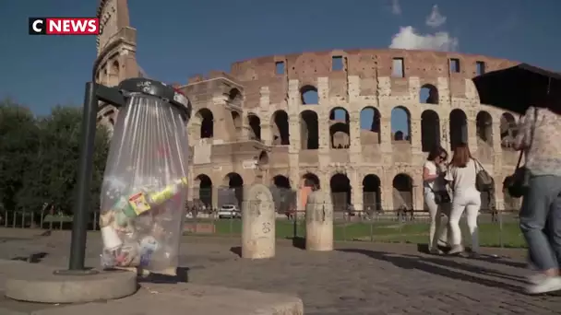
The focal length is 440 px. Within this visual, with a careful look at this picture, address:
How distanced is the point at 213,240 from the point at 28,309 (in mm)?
11008

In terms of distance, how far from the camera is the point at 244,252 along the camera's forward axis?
8.88 metres

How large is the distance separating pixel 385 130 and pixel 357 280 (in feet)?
109

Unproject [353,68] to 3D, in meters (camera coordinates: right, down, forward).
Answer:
(6.34, -7.69, 37.91)

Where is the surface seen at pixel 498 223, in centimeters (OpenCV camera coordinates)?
(587, 177, 1180)

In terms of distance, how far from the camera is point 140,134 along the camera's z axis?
4.18 meters

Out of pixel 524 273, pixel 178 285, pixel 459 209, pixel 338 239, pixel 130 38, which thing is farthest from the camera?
pixel 130 38

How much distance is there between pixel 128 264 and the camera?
3930mm

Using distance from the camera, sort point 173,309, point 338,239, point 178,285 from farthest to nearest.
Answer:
point 338,239
point 178,285
point 173,309

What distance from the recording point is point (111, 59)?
40.4m

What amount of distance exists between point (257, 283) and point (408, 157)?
33.3m

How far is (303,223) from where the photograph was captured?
51.6 feet

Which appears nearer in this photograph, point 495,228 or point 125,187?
point 125,187

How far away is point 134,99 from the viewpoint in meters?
4.21

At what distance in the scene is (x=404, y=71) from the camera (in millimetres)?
38000

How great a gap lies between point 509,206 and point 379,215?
25.7 m

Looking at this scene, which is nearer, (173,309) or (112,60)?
(173,309)

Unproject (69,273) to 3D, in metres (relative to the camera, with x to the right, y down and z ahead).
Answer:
(-1.60, 0.88, 3.32)

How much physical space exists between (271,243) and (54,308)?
21.0 ft

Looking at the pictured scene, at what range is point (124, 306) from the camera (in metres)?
2.82

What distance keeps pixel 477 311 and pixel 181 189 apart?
9.50ft

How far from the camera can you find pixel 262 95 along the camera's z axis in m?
39.1

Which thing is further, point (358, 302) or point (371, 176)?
point (371, 176)
